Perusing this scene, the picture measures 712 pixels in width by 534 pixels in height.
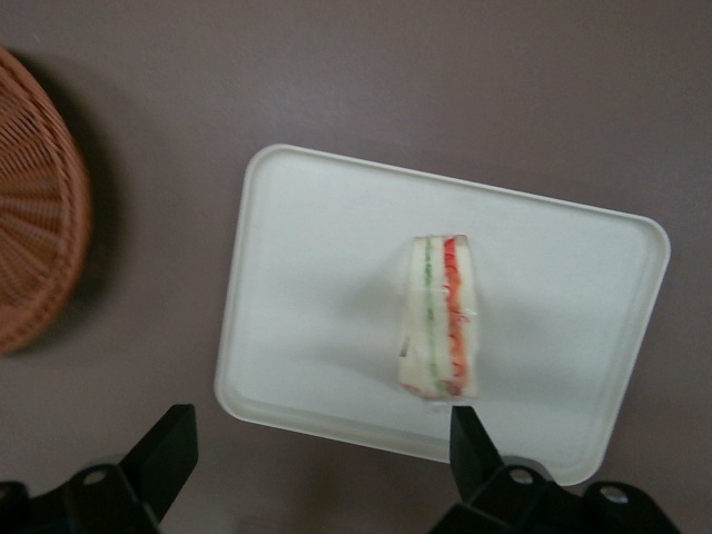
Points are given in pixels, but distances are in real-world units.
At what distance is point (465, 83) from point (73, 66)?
34.7cm

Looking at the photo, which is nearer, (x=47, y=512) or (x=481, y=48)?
(x=47, y=512)

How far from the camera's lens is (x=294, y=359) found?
42.0cm

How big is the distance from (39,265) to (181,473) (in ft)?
1.207

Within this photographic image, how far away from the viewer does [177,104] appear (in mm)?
385

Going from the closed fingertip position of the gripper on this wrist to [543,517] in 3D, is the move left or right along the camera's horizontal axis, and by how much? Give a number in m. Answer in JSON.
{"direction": "right", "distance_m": 0.053}

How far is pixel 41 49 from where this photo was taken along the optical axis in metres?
0.382

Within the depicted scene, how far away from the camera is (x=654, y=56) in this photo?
35.7cm

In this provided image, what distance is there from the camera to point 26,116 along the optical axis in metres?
0.377

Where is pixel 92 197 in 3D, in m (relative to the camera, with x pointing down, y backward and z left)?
(-0.071, -0.402, 0.249)

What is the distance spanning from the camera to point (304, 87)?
377 millimetres

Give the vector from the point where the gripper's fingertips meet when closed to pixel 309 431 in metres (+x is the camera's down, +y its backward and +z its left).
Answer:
(0.105, -0.264, 0.037)

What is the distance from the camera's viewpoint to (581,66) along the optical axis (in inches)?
14.22

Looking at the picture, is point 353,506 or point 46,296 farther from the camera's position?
point 353,506

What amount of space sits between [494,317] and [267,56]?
310 mm

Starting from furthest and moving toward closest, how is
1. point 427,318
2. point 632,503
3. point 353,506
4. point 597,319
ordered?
point 353,506 → point 597,319 → point 427,318 → point 632,503

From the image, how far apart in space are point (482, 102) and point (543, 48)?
65mm

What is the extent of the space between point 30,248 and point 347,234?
0.296 meters

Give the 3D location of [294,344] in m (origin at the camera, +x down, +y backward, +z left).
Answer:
(0.069, -0.417, 0.063)

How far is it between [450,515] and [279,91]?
371mm

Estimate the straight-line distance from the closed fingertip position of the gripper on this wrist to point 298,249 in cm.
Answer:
25.3

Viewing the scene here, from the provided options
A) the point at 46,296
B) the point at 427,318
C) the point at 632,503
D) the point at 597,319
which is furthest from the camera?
the point at 597,319

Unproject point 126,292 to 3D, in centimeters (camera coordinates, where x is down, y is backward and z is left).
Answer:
(1.9, -41.7, 22.6)

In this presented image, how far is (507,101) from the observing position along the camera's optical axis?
36.9 cm

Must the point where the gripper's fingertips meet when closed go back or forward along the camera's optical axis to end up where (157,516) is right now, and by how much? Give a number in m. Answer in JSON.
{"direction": "back", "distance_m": 0.045}

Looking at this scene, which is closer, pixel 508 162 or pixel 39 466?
pixel 508 162

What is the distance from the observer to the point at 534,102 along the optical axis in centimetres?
36.8
